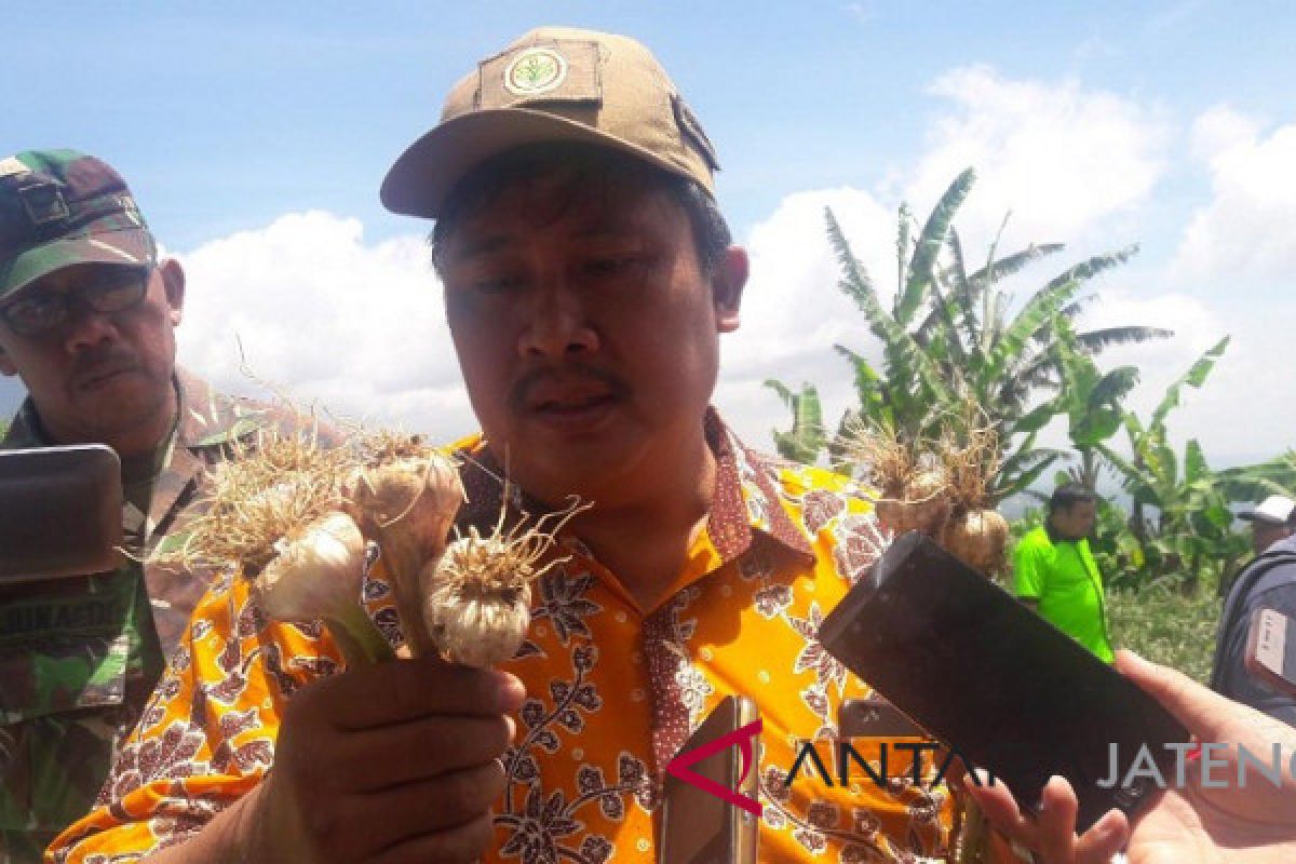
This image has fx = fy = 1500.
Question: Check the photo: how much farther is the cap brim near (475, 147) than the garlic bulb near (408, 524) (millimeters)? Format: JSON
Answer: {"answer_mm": 160}

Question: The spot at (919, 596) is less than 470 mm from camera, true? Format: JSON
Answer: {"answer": false}

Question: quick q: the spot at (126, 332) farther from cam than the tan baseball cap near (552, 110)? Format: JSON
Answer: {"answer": true}

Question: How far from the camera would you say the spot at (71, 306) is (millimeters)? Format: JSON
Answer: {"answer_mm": 1169}

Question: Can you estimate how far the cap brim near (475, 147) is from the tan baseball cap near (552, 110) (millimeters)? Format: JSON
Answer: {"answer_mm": 46}

